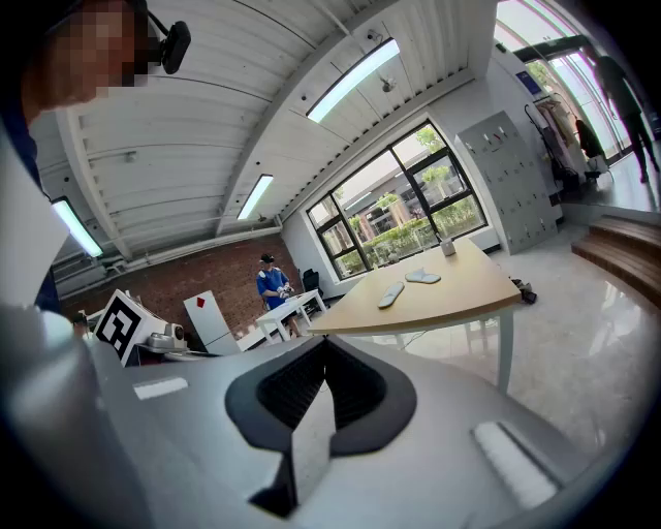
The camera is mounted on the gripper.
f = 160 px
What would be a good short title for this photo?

Gripper's view of a bright workshop

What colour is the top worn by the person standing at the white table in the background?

Blue

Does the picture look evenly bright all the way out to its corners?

No, the corners fade to black while the middle of the scene is bright.

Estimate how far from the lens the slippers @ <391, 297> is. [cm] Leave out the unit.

73

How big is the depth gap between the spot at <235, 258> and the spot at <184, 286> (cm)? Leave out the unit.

98

